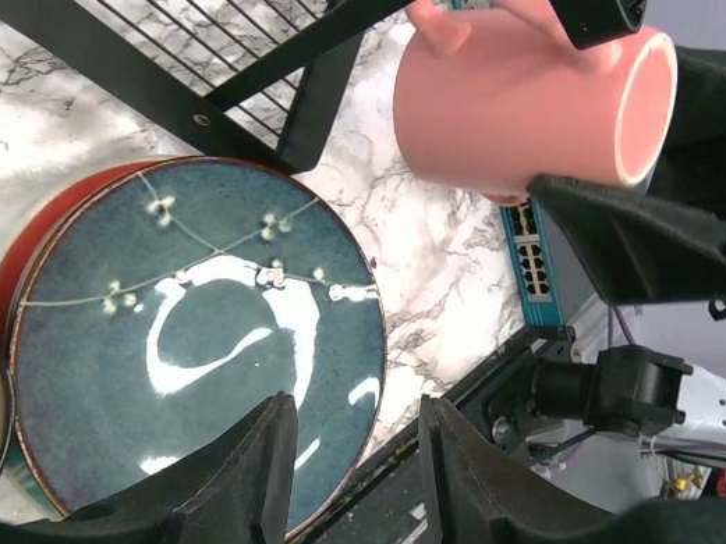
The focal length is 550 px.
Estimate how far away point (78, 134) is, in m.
0.28
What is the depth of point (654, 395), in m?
0.49
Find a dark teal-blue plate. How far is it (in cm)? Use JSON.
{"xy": [205, 288], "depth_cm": 29.1}
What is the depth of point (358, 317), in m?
0.35
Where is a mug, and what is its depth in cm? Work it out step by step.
Position in the image: (499, 105)
Edges: (393, 102), (673, 102)
Apparent span = 673 - 393 = 280 px
Real span: about 12.1 cm
Depth = focal length * real span / apparent span = 550 * 12.1 / 280 = 23.8 cm
